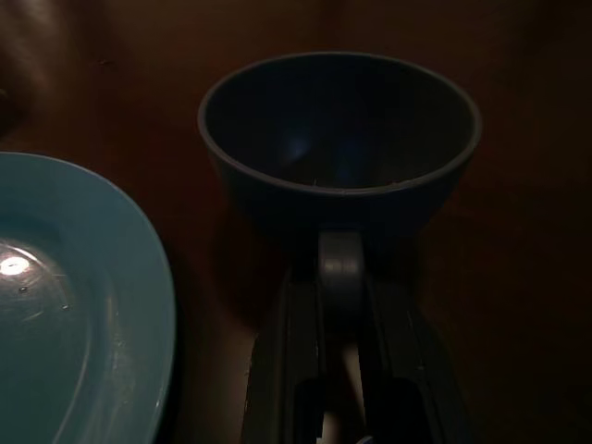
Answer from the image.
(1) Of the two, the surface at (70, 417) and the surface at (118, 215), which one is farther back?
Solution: surface at (118, 215)
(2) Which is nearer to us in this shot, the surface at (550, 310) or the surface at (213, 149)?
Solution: surface at (213, 149)
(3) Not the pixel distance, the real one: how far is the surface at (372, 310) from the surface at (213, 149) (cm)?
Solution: 6.6
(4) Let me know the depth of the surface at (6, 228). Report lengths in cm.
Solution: 16.4
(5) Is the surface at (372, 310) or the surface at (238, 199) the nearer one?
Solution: surface at (372, 310)
